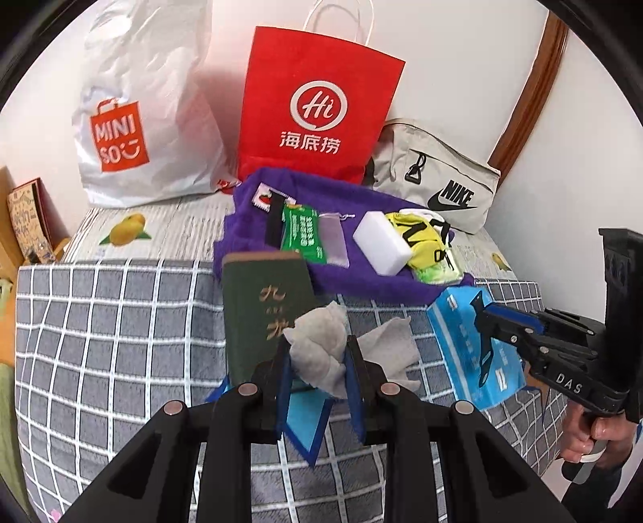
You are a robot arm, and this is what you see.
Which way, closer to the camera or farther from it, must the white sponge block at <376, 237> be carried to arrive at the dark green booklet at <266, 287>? Closer.
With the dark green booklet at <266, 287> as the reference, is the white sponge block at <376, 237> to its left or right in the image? Right.
